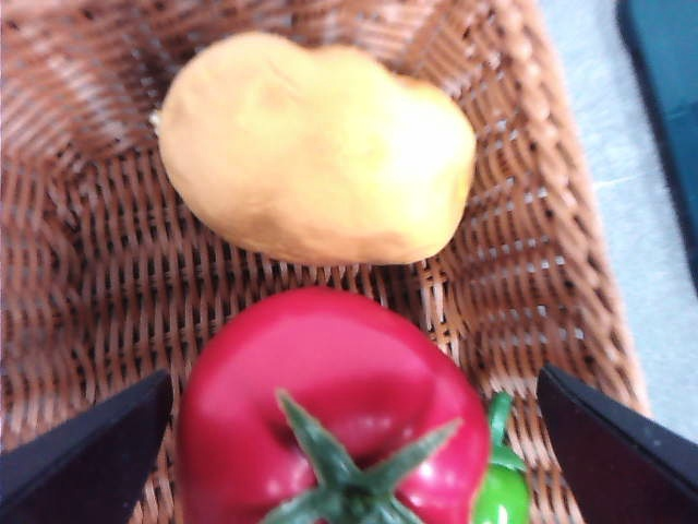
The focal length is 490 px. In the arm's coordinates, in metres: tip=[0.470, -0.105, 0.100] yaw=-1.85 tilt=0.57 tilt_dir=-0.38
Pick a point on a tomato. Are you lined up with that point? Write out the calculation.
Tomato: at (333, 409)
Where the gripper would land: (361, 381)
Error right in the picture ≈ -0.007 m
Error up in the picture ≈ -0.005 m
Picture right, in the arm's axes = (cos(yaw), sin(yaw)) = (cos(-1.85), sin(-1.85)) = (-0.276, -0.961)
Picture up, in the arm's axes = (-sin(yaw), cos(yaw)) = (0.961, -0.276)
Move = error right × picture right + error up × picture up = -0.007 × (-0.276, -0.961) + (-0.005) × (0.961, -0.276) = (-0.003, 0.008) m
Target = tip + move = (0.470, -0.105) + (-0.003, 0.008) = (0.467, -0.097) m
Length of the move = √((-0.003)² + 0.008²) = 0.009 m
Lined up (within 0.02 m)? 0.009 < 0.02, so yes
